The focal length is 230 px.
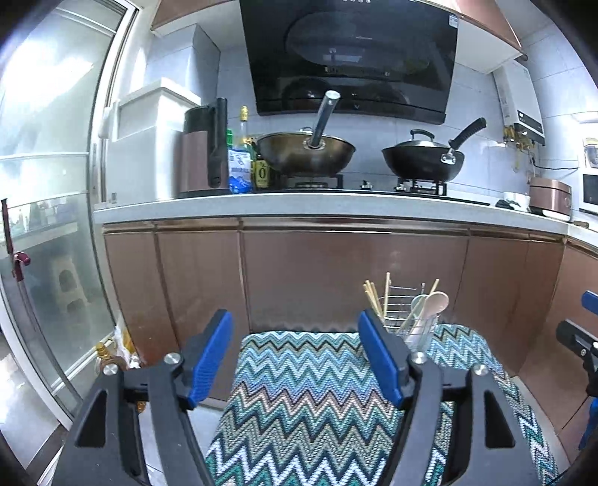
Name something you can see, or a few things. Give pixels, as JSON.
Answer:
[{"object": "glass sliding door", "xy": [48, 224]}]

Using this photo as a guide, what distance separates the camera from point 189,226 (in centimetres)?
52.7

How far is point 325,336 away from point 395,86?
3.289 ft

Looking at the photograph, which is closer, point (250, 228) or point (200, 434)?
point (250, 228)

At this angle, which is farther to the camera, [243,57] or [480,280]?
[243,57]

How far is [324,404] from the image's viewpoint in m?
0.34

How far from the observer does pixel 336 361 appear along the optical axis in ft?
1.48

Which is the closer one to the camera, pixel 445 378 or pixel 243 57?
pixel 445 378

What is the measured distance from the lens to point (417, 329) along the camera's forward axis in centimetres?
39.1

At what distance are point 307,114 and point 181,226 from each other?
2.560 feet

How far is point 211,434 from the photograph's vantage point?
0.63 m

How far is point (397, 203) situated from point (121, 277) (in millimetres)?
839

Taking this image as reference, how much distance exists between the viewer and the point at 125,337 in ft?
2.29

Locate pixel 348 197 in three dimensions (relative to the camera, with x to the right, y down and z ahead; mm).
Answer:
(110, -113, 464)

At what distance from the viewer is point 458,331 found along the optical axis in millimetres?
466

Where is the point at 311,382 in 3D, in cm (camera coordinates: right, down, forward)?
(3.0, 25.3, 39.4)

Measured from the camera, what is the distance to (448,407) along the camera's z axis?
276 mm

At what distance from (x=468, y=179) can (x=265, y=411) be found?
1309 millimetres
